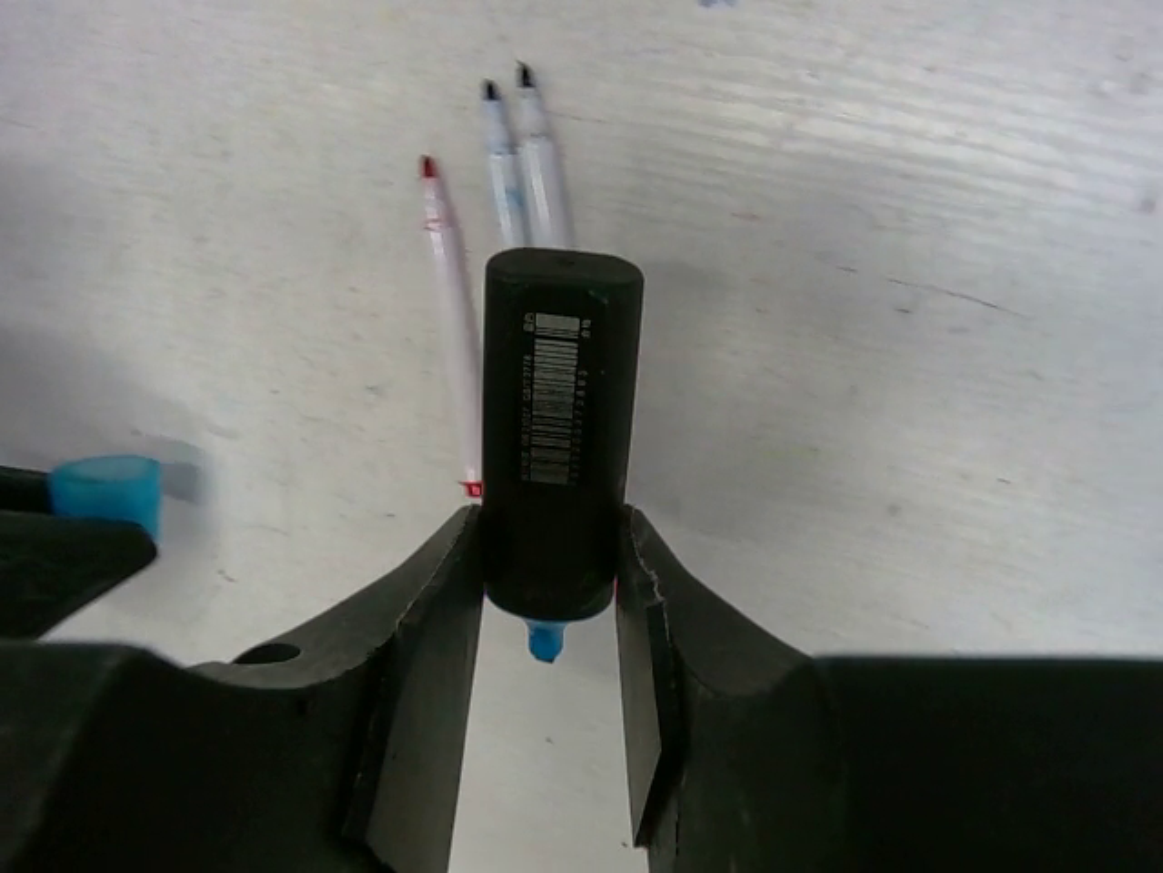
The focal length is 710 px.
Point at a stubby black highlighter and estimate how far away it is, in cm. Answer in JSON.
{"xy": [564, 310], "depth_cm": 10.9}
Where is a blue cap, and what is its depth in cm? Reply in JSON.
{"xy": [115, 486], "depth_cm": 19.9}
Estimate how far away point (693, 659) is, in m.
0.074
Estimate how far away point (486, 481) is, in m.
0.129
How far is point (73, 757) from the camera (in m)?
0.031
